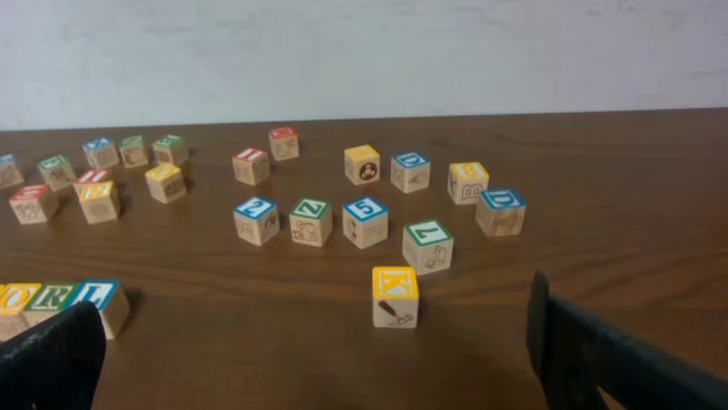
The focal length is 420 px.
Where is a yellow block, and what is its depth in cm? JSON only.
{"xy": [395, 278], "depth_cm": 29.1}
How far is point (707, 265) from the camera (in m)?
0.317
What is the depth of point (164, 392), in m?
0.267
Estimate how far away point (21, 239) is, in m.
0.427
